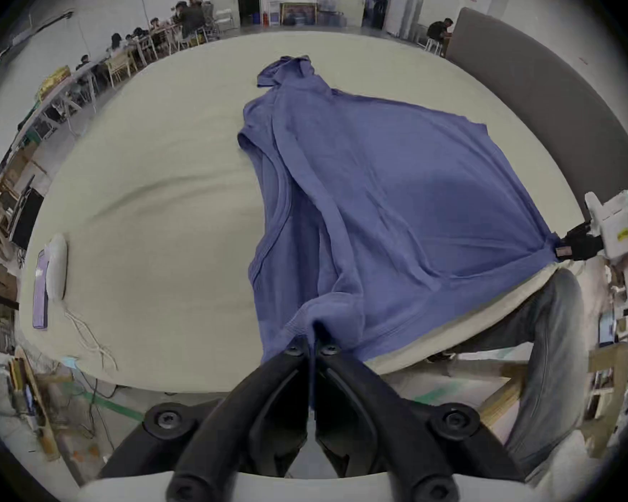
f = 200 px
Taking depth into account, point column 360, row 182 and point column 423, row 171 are 10.1 centimetres apart.
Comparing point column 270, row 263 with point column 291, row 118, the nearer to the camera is point column 270, row 263.
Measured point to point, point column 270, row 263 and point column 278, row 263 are 0.8 centimetres apart.
